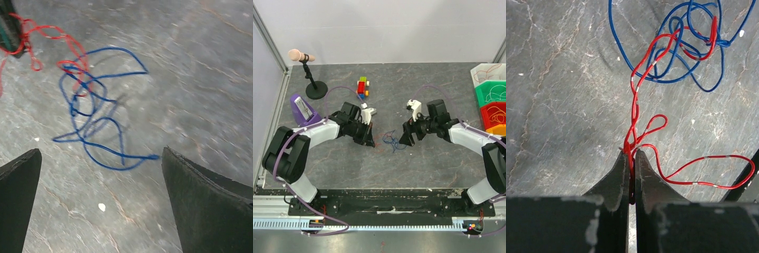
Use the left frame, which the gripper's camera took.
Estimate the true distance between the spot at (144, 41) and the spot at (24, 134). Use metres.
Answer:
approx. 0.158 m
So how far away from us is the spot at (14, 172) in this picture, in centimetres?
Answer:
approx. 10.1 cm
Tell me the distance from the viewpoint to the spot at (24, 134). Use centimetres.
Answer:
approx. 24.1 cm
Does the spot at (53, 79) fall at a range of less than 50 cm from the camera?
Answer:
yes
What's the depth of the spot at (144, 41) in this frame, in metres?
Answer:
approx. 0.209 m
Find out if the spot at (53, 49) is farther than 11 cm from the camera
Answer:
yes
